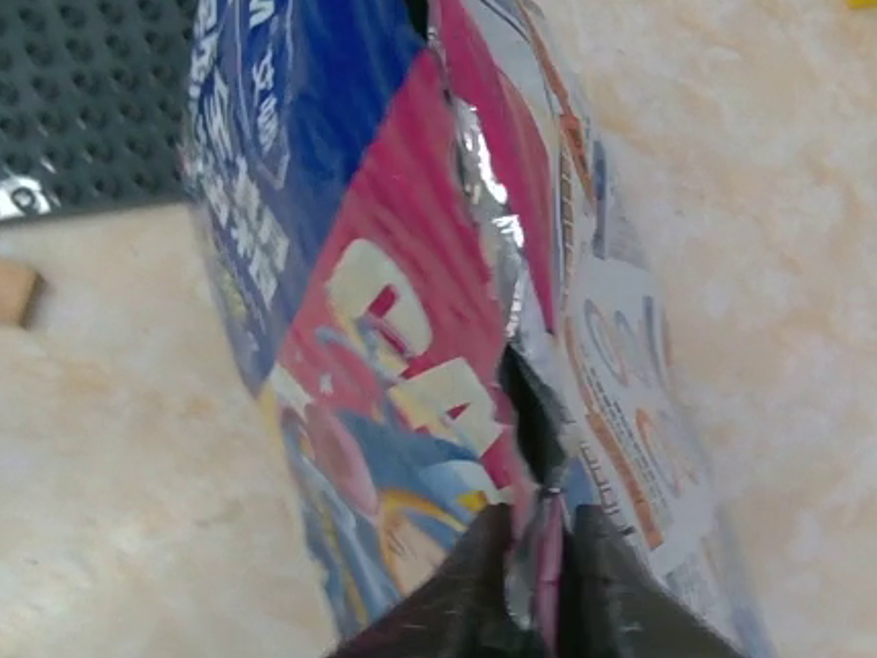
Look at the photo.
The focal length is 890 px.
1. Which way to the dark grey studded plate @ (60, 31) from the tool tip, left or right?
Left
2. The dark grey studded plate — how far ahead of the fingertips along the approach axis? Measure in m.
About 0.30 meters
